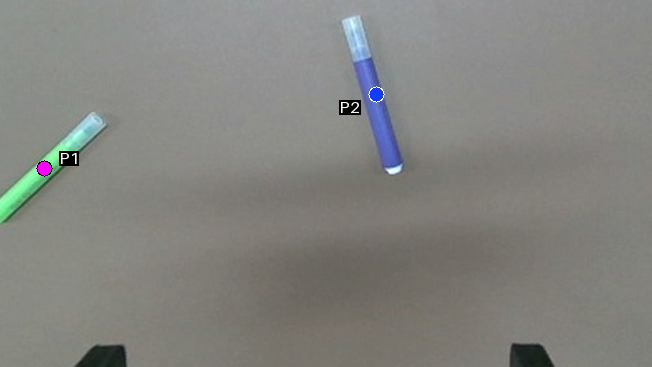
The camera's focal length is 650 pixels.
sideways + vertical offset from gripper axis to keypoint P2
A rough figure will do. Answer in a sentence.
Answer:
Shift it 2 cm right and 5 cm up.
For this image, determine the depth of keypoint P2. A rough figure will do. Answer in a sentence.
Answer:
It's 52 cm away.
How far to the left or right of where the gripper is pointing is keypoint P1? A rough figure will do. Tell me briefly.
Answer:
Should be 25 cm left.
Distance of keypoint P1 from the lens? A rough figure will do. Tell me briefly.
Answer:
Depth: 54 cm.
